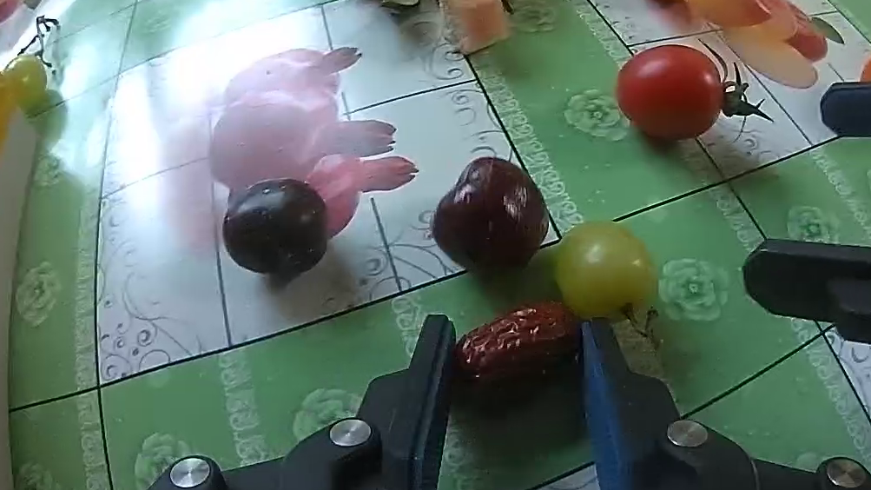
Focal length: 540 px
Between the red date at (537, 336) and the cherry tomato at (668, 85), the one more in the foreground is the red date.
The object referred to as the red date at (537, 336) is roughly 1.1 in long.
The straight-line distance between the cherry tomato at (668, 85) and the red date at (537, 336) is 3.5 in.
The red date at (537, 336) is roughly 0.6 in across.
